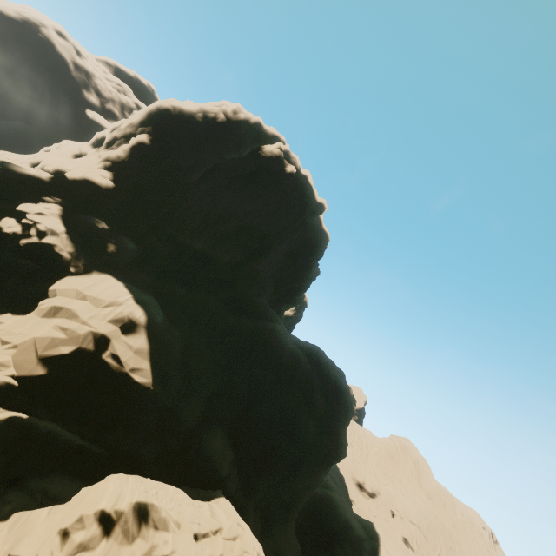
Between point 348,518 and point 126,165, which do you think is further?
point 348,518

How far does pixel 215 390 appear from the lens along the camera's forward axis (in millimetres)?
28609

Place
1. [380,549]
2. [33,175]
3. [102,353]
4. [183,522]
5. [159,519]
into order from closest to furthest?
[159,519] < [183,522] < [102,353] < [33,175] < [380,549]

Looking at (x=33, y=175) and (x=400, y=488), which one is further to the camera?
(x=400, y=488)

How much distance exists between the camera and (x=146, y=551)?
1238cm

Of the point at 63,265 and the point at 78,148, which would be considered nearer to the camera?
the point at 63,265

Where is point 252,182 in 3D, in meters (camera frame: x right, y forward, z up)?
(-2.72, 29.50, 10.19)

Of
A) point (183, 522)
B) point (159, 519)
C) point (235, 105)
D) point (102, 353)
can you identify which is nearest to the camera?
point (159, 519)

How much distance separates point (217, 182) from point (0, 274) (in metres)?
19.1

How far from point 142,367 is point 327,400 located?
2352 cm

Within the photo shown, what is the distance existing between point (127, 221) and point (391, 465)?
86.7m

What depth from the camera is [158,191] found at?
94.3 feet

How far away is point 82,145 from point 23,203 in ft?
47.4

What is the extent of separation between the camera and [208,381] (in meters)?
27.3

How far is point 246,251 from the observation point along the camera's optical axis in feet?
111

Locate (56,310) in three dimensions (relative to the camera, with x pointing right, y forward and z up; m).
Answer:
(-14.48, 18.20, -2.13)

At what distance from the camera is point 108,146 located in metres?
29.5

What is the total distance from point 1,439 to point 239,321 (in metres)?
21.4

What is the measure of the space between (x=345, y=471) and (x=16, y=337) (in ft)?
261

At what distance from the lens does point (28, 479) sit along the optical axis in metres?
16.4

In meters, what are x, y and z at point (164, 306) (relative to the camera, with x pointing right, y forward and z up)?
(-10.82, 26.53, -2.69)

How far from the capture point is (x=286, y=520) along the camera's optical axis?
1166 inches

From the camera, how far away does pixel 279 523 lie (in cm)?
2869
